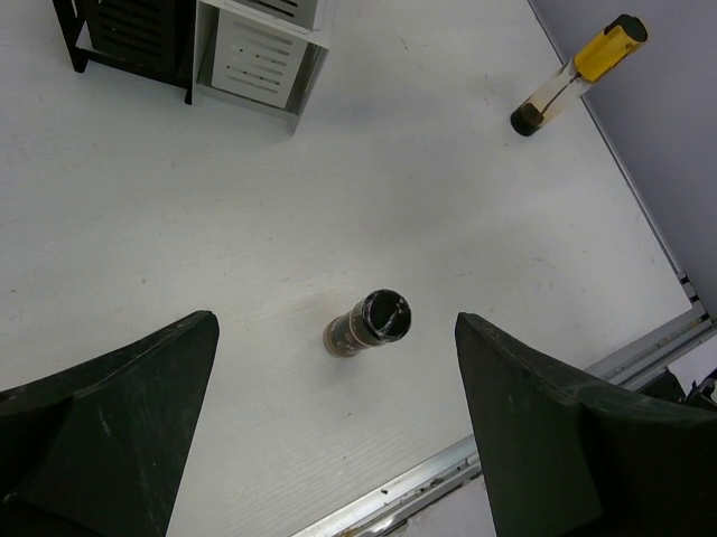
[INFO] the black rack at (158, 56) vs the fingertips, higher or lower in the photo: higher
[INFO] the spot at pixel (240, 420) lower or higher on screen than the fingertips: lower
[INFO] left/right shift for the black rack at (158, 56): left 17.3 centimetres
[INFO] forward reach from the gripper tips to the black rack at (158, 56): 32.5 centimetres
